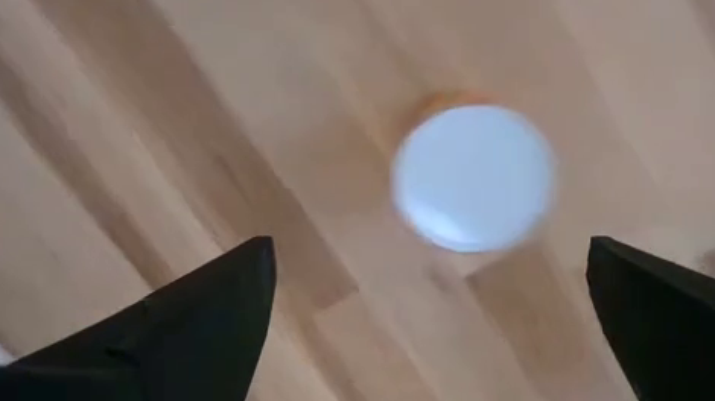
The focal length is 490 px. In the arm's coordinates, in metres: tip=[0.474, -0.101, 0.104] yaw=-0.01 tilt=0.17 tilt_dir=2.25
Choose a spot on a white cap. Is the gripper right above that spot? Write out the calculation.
White cap: at (472, 163)
Where the gripper would land: (440, 202)
Gap right in the image ~ 0.009 m
Gap up in the image ~ 0.012 m
Image right, in the arm's axes = (cos(yaw), sin(yaw)) = (cos(-0.01), sin(-0.01)) = (1.000, -0.010)
Image up, in the arm's axes = (-sin(yaw), cos(yaw)) = (0.010, 1.000)
Move = gap right * image right + gap up * image up = 0.009 * (1.000, -0.010) + 0.012 * (0.010, 1.000) = (0.009, 0.012) m
Goal = tip + move = (0.474, -0.101) + (0.009, 0.012) = (0.483, -0.089) m
Length of the move = sqrt(0.009**2 + 0.012**2) = 0.015 m
Lined up (within 0.02 m)? 0.015 < 0.02, so yes
